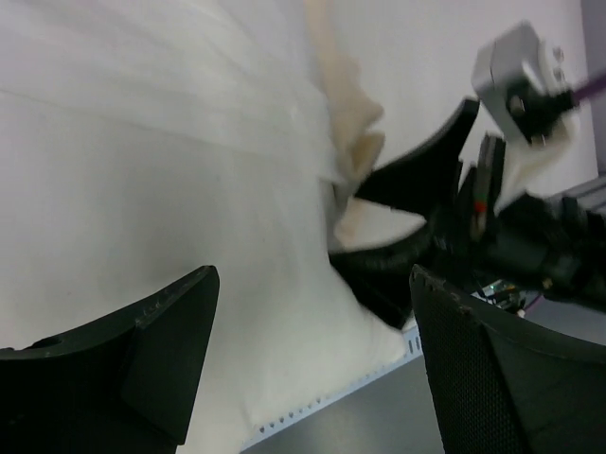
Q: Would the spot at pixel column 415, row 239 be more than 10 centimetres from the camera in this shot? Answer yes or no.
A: yes
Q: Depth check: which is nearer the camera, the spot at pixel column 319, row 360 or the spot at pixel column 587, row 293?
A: the spot at pixel column 587, row 293
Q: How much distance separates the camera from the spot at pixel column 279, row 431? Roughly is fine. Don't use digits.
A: thirty-eight centimetres
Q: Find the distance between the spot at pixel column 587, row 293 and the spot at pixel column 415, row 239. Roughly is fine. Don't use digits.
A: ten centimetres
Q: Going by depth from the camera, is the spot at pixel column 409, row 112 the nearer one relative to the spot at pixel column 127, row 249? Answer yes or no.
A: no
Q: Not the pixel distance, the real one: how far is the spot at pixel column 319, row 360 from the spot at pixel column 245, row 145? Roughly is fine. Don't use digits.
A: twenty-four centimetres
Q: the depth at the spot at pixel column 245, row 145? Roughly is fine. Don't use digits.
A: thirty-six centimetres
